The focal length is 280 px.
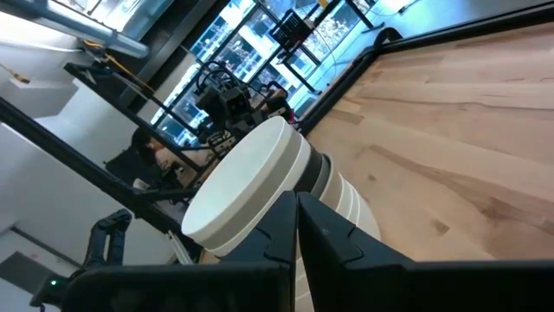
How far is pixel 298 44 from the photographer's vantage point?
4199mm

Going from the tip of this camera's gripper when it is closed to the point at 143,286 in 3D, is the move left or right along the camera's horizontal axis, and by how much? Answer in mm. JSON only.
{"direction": "left", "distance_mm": 27}

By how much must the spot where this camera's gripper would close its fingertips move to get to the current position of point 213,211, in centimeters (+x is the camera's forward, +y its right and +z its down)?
(9.7, -5.6, 2.3)

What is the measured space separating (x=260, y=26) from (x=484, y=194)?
14.737 ft

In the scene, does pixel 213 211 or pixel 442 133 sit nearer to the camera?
pixel 213 211

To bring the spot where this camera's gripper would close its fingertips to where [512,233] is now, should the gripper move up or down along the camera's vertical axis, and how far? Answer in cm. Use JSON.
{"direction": "down", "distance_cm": 4.3}

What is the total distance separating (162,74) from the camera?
4494 millimetres

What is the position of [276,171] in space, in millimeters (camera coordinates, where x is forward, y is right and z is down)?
(196, 1, 12)

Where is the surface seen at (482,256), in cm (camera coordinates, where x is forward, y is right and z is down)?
(22.0, 16.4, 8.1)

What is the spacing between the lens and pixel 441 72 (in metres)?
0.45

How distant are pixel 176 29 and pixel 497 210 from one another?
4861 mm

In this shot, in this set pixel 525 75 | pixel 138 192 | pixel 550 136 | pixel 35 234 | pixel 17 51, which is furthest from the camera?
pixel 35 234

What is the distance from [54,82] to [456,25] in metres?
4.75

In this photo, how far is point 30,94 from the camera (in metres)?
3.51

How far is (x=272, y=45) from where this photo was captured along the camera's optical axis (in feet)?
14.25

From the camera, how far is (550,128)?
0.25 meters

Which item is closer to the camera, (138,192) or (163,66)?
(138,192)

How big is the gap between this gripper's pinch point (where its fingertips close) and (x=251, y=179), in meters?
0.09

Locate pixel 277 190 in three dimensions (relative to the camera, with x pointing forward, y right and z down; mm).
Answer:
(196, 2, 25)

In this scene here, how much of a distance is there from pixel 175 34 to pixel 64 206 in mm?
2956

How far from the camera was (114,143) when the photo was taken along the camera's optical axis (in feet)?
14.27

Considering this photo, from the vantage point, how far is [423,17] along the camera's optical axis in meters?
2.90

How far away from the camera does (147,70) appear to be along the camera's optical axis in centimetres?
443.0

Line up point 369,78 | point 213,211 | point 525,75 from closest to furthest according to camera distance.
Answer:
point 213,211 → point 525,75 → point 369,78

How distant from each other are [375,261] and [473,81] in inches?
16.25

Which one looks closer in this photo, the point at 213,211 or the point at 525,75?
the point at 213,211

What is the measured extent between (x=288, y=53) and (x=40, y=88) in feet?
11.08
